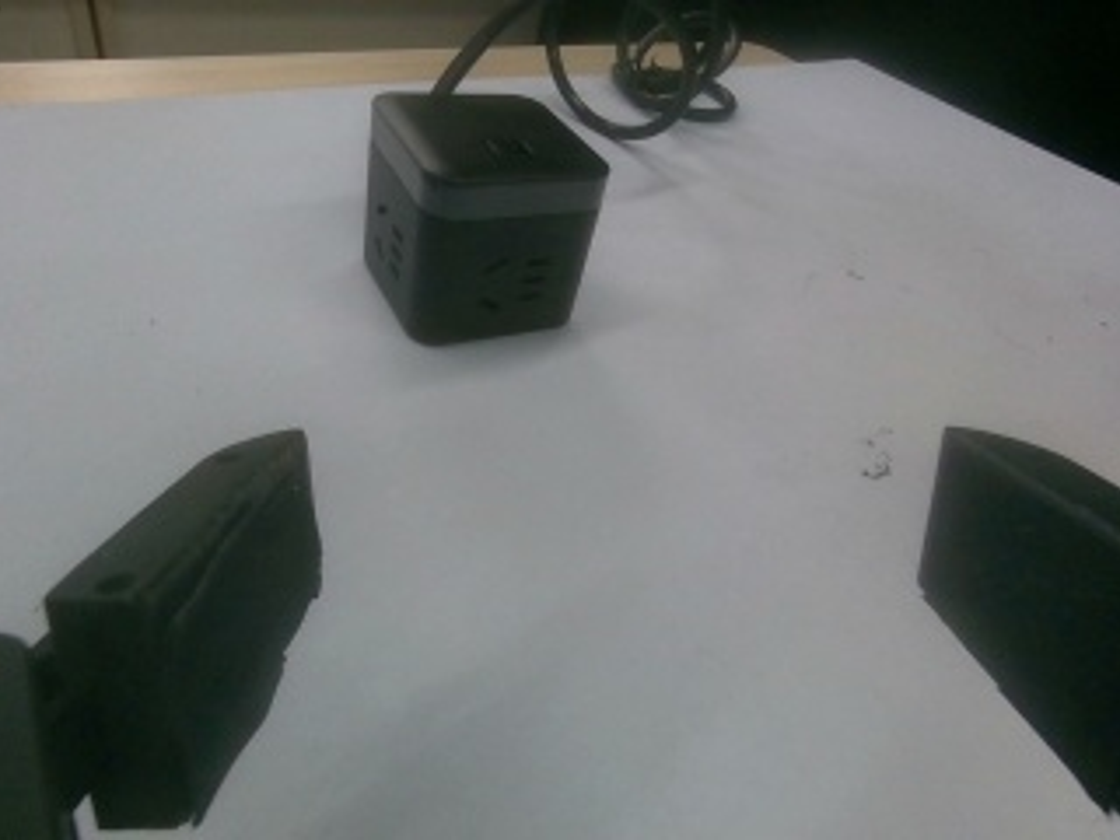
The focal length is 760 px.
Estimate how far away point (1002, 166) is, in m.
0.49
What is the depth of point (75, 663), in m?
0.06
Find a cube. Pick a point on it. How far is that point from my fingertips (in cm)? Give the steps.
Where the fingertips would meet: pixel (611, 471), depth: about 11.4 cm
Cube: pixel (484, 218), depth: about 21.4 cm
Ahead = object depth - fingertip depth = 21.4 - 11.4 = 10.0 cm
Right of the fingertips: about -2.7 cm
Down from the fingertips: about -6.4 cm
Straight-line distance = sqrt(ahead^2 + right^2 + down^2) = sqrt(10.0^2 + (-2.7)^2 + (-6.4)^2) = 12.2 cm
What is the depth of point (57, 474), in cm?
17.6
